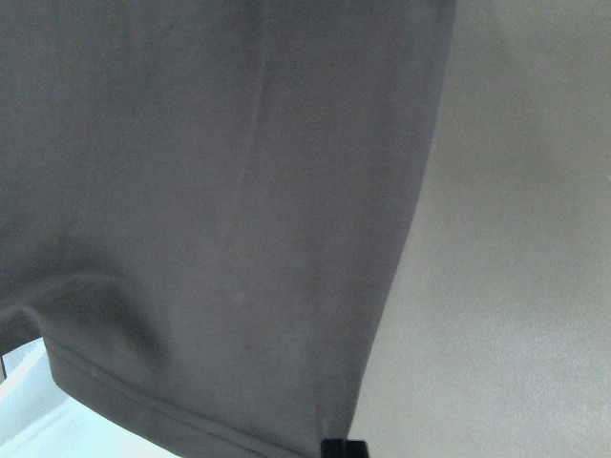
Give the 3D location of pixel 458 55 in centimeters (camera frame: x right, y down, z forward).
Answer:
(8.7, -9.8, 25.1)

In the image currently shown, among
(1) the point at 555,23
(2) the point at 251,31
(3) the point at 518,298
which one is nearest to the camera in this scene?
(1) the point at 555,23

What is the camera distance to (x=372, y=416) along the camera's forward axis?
311mm

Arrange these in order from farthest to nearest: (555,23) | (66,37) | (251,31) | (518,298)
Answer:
(66,37) → (251,31) → (518,298) → (555,23)

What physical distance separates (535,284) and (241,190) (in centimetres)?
19.1

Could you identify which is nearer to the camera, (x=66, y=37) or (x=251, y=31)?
(x=251, y=31)

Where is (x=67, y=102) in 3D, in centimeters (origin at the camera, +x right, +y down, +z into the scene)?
(-18.1, -9.5, 33.3)

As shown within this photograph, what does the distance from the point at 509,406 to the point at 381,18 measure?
0.253m

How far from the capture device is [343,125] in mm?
277

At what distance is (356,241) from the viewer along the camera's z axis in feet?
0.923

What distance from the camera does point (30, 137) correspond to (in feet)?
1.123

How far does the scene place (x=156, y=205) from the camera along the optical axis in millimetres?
312

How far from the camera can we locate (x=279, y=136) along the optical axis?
0.287 m

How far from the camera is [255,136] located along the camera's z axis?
29.0 cm

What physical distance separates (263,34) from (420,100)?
110mm

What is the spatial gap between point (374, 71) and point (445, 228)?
105 mm

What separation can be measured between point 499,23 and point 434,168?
85 millimetres

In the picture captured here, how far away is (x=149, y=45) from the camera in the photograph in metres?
0.311

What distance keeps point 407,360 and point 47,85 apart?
0.332 metres

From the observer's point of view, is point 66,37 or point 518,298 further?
point 66,37

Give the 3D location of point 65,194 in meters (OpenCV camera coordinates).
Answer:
(-0.184, -0.025, 0.336)

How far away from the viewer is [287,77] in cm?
28.3

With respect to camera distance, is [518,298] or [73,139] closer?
[518,298]
